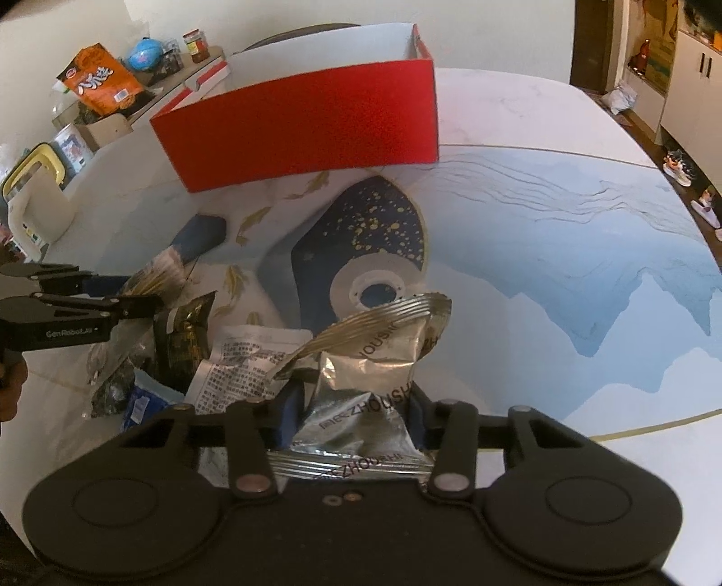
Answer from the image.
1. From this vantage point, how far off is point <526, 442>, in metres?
About 0.068 m.
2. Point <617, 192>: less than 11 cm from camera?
Nope.
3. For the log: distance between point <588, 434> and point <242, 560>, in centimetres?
About 18.9 cm.
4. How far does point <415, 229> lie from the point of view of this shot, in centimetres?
About 25.2 cm.
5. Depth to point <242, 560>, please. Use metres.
About 0.037 m.
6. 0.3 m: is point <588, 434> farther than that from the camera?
Nope.
